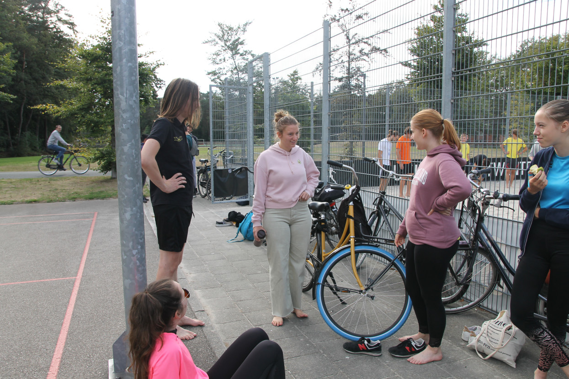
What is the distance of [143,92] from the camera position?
45.1 feet

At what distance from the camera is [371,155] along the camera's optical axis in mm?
4984

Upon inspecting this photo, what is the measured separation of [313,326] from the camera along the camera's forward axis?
344 centimetres

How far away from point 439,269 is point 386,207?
1915 mm

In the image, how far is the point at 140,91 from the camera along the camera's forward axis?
13.5 m

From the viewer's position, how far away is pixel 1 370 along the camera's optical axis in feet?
9.25

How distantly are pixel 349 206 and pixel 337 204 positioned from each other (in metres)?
2.22

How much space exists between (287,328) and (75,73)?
14.8 m

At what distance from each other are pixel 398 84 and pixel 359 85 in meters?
0.69

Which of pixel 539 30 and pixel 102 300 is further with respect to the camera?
pixel 102 300

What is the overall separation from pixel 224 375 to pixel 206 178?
9.22 metres

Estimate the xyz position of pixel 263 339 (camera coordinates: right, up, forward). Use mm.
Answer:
(-115, -805, 2135)

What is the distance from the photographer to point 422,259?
8.82ft

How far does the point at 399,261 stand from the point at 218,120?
7.55m

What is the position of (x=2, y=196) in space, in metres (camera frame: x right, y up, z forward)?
(-7.94, -0.20, 11.20)

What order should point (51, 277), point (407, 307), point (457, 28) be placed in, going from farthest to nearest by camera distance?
point (51, 277), point (457, 28), point (407, 307)

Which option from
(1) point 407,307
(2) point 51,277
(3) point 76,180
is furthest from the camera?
(3) point 76,180

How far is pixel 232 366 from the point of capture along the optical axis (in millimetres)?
2023

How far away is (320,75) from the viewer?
5680 mm

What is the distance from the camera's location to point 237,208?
9250mm

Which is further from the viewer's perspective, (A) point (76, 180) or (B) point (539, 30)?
(A) point (76, 180)

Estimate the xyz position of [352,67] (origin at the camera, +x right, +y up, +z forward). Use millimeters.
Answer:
(877, 1574, 5125)
